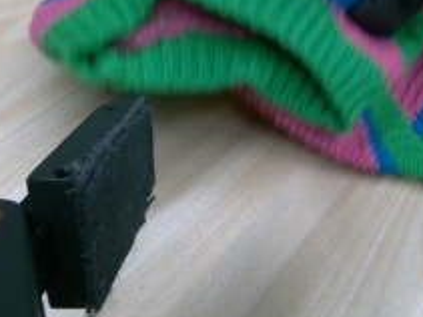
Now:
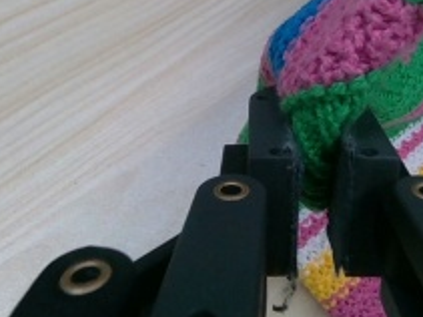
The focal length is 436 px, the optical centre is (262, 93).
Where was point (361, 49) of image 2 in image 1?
moved
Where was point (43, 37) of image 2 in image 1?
out of view
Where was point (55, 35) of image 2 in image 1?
out of view
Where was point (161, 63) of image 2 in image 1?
out of view
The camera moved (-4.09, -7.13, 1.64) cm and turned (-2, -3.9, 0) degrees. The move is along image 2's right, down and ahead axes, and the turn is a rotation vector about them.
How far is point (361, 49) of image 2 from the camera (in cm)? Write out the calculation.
In image 1: it moved, so can't triangulate
Depth by eye ≈ 8.8 cm
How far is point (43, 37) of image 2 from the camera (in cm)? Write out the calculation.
In image 1: out of view, so can't triangulate
Depth by eye ≈ 21.5 cm
